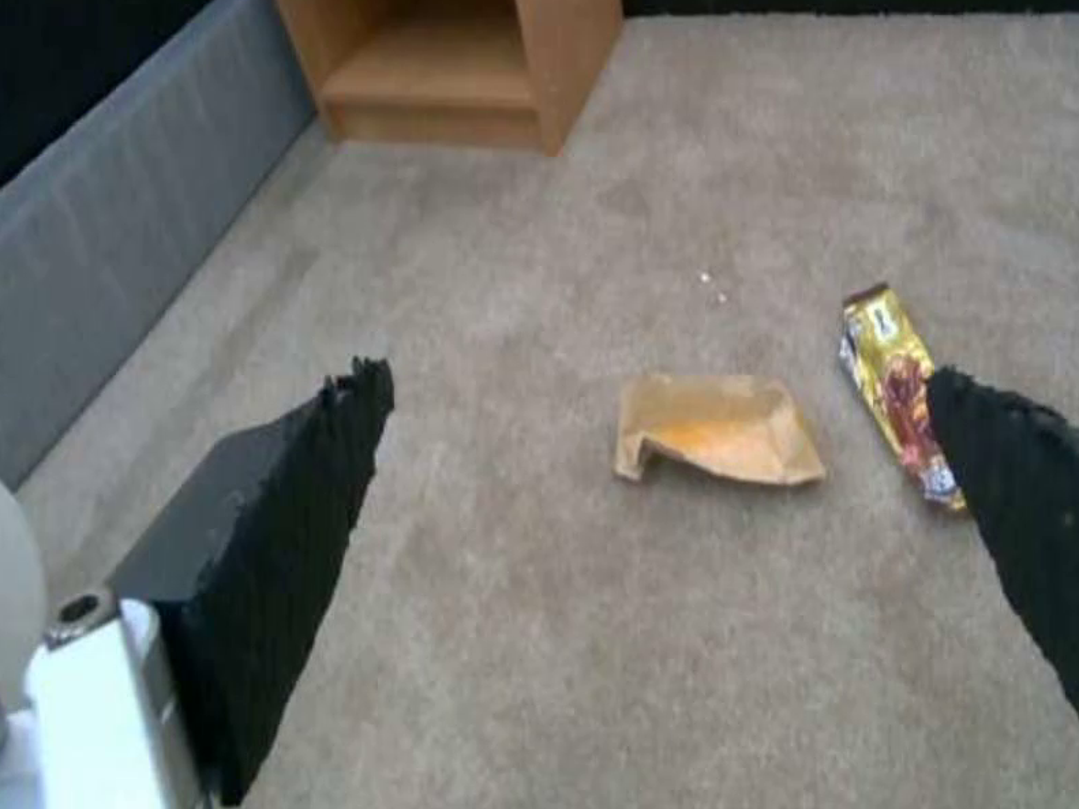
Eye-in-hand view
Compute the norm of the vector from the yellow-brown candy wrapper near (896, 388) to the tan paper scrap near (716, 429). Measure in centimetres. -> About 17.5 centimetres, straight-line.
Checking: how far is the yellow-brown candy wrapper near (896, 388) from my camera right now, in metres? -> It's 0.603 metres away.
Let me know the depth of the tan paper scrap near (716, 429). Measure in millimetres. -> Maybe 566 millimetres.
